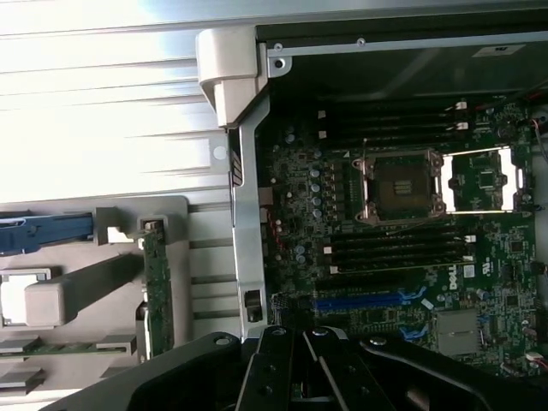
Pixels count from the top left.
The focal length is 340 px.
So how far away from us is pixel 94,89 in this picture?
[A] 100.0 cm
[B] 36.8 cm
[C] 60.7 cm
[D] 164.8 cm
B
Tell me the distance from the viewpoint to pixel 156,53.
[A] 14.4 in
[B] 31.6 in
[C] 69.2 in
A
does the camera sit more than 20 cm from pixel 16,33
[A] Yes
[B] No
A
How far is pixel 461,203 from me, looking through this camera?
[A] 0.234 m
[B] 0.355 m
B
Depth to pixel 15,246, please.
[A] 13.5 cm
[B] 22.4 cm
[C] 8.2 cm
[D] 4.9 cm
B
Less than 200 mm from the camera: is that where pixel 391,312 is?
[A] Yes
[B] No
B
